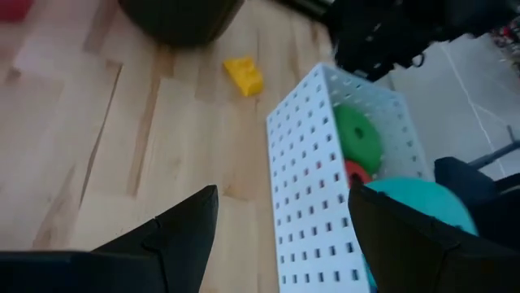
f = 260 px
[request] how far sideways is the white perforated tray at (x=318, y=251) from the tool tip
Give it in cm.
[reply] Just about 4 cm right.
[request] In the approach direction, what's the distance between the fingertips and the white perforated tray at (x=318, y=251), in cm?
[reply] Approximately 10 cm.
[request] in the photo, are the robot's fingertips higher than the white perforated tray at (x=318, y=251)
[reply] Yes.
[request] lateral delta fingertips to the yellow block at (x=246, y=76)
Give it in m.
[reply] About 0.03 m left.
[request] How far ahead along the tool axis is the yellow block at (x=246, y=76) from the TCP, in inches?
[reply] Approximately 11 in.
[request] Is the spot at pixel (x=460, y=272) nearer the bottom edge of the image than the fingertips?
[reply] Yes.
